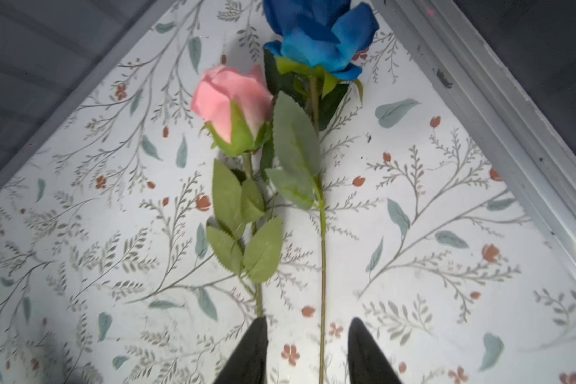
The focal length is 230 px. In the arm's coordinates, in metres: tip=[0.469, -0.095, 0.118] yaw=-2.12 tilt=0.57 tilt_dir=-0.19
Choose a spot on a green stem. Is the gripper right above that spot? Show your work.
Green stem: at (313, 87)
Where the gripper would land: (337, 276)
Offset right in the image: about -0.010 m
Offset up in the image: about 0.125 m
Image right, in the arm's axes = (cos(yaw), sin(yaw)) = (cos(-2.12), sin(-2.12)) = (-0.522, -0.853)
Image up, in the arm's axes = (-sin(yaw), cos(yaw)) = (0.853, -0.522)
Move = offset right * image right + offset up * image up = -0.010 * (-0.522, -0.853) + 0.125 * (0.853, -0.522) = (0.112, -0.057) m
Goal = tip + move = (0.469, -0.095) + (0.112, -0.057) = (0.581, -0.152) m
Distance to move = sqrt(0.112^2 + (-0.057)^2) = 0.126 m
Lined up (within 0.02 m)? 0.126 >= 0.02, so no
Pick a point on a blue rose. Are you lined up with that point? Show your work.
Blue rose: at (325, 31)
Where the gripper would land: (337, 276)
Offset right in the image: about 0.002 m
Offset up in the image: about 0.143 m
Image right, in the arm's axes = (cos(yaw), sin(yaw)) = (cos(-2.12), sin(-2.12)) = (-0.522, -0.853)
Image up, in the arm's axes = (-sin(yaw), cos(yaw)) = (0.853, -0.522)
Move = offset right * image right + offset up * image up = 0.002 * (-0.522, -0.853) + 0.143 * (0.853, -0.522) = (0.121, -0.076) m
Goal = tip + move = (0.469, -0.095) + (0.121, -0.076) = (0.590, -0.171) m
Distance to move = sqrt(0.121^2 + (-0.076)^2) = 0.143 m
Lined up (within 0.02 m)? 0.143 >= 0.02, so no
